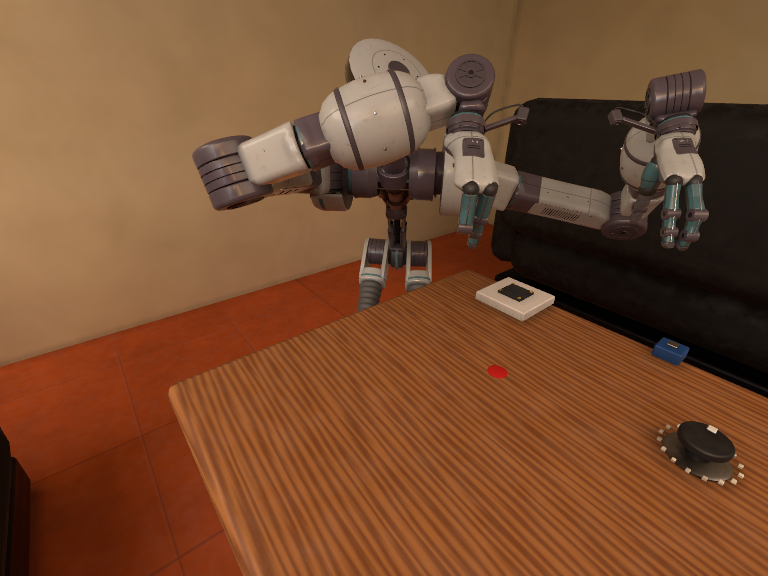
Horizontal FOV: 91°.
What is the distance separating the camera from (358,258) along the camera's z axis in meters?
3.244

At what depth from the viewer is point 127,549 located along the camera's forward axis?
120.3 centimetres

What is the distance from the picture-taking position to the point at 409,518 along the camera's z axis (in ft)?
1.662

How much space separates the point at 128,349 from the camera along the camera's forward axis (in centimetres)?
211.1

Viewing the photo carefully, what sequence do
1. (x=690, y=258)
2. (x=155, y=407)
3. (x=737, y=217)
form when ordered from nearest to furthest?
(x=737, y=217)
(x=690, y=258)
(x=155, y=407)

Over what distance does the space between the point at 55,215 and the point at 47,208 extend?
4.3 centimetres

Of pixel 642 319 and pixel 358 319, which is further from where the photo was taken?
pixel 642 319

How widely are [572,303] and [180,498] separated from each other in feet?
7.176

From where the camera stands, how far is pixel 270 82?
2280 mm

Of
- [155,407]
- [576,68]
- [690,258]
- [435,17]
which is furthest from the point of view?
[576,68]

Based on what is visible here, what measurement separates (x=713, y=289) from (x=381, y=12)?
8.306 ft

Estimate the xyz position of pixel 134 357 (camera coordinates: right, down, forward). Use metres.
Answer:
(-1.354, 0.377, 2.050)

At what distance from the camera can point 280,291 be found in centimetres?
273.6

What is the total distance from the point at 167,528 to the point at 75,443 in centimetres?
64.1

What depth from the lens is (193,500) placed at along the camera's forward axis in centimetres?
134.8

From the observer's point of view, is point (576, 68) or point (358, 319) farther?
point (576, 68)

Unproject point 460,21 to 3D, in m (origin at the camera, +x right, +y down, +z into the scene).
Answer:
(0.607, -2.114, 2.995)

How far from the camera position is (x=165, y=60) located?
1927mm

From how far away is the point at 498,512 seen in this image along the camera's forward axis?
0.516m

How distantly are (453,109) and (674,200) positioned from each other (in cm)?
41.4

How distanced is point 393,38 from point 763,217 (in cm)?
239.5

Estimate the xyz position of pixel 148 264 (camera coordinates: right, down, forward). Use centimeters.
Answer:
(-139.0, -13.9, 222.9)

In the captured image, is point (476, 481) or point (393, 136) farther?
point (393, 136)
